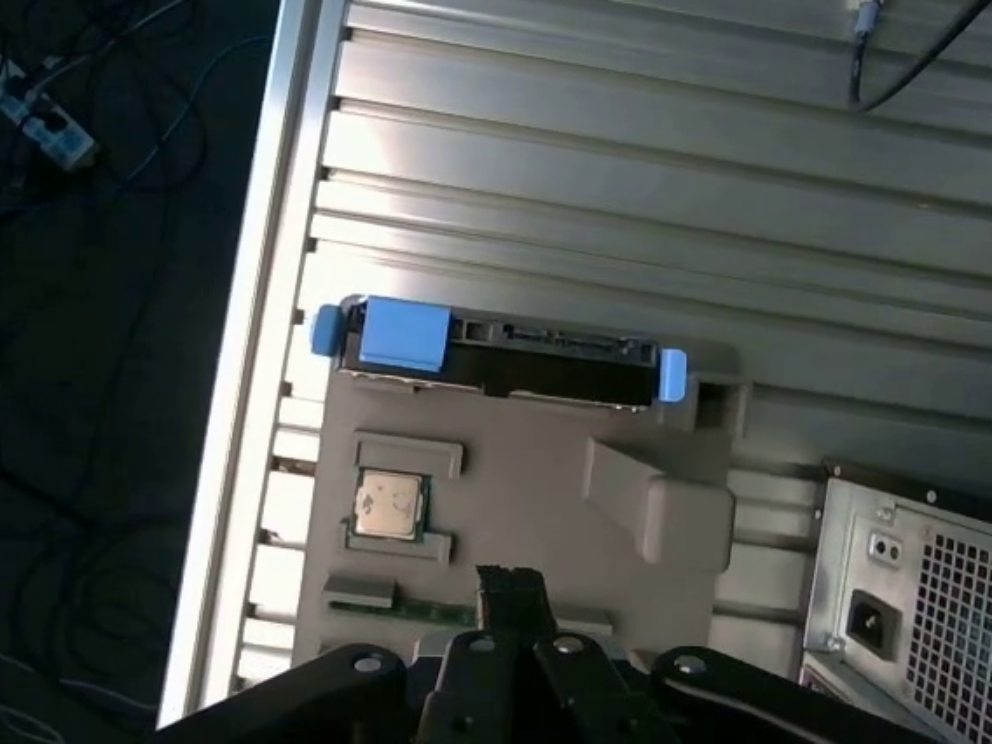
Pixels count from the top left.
Find the true width of the processor chip. Report lengths in cm. A rough figure will do. Tell me briefly.
=> My estimate is 3 centimetres.
